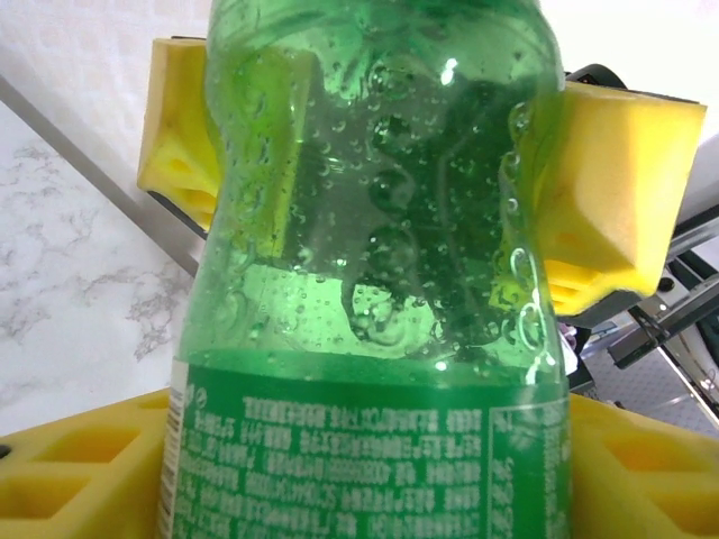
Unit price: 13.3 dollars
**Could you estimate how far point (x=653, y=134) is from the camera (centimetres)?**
6.2 centimeters.

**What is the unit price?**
13.3 dollars

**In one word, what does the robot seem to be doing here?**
Grasping

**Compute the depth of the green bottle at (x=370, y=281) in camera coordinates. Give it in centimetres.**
4.9 centimeters from the camera.

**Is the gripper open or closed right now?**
It looks closed around the object between its fingers.

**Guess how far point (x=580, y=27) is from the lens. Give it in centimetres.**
53.2 centimeters, roughly.

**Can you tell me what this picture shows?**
A green plastic bottle with droplets inside and a green printed label fills the middle of the view, with yellow gripper parts on both sides and a pale marbled surface behind it.

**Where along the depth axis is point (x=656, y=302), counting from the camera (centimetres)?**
It's roughly 64.7 centimeters from the lens.

